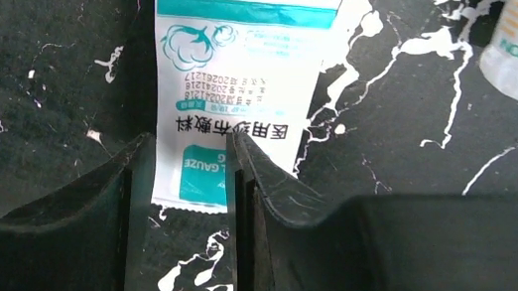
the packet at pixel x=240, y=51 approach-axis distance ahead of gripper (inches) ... 0.7
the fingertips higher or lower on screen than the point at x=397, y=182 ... higher
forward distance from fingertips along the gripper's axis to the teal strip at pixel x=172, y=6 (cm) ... 2.3
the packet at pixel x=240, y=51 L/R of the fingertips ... right
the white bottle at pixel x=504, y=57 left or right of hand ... right
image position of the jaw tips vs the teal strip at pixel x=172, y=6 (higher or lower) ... lower
